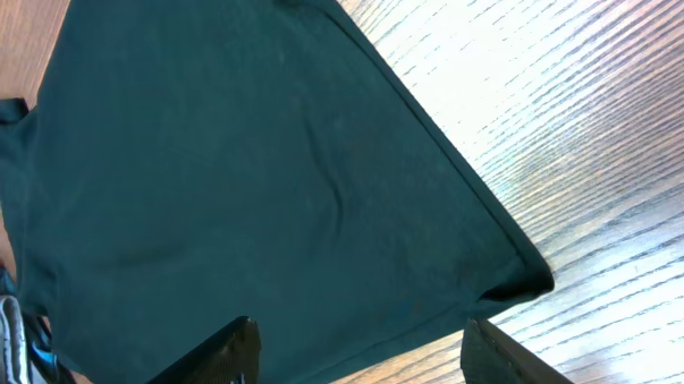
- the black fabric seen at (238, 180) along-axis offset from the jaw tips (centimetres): 22.5
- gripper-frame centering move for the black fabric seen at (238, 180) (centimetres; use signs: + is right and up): (-10.6, -4.4)
